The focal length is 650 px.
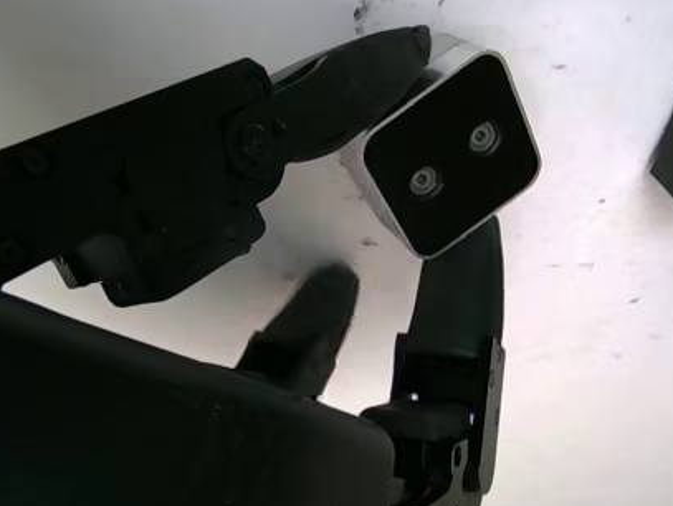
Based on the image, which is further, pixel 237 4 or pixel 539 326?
pixel 539 326

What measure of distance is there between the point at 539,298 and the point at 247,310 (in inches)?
4.01

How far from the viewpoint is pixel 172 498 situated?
0.06 m

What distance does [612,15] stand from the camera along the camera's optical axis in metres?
0.16

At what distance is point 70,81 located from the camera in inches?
5.88

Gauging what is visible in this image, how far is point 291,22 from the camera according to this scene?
149 mm

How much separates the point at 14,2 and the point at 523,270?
16.3 cm

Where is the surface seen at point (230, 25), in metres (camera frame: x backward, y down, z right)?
(-0.147, -0.051, -0.024)

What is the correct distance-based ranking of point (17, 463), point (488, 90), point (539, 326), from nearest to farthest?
point (17, 463) < point (488, 90) < point (539, 326)

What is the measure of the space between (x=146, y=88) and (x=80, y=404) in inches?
4.40

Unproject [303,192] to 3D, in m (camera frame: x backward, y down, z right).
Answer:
(-0.180, -0.017, -0.009)

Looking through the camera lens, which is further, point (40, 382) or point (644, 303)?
point (644, 303)

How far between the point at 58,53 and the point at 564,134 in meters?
0.13

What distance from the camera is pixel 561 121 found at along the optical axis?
0.18 meters

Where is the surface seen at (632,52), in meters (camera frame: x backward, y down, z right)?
(-0.171, -0.053, 0.078)

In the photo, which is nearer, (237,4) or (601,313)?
(237,4)

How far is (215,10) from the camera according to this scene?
14.4 cm

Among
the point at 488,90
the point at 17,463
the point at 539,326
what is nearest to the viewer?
the point at 17,463

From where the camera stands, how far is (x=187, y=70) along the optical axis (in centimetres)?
15.2

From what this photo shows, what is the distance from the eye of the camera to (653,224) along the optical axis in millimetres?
214

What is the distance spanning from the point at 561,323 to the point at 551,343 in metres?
0.01

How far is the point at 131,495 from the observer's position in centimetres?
6.0

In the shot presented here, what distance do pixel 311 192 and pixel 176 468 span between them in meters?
0.12
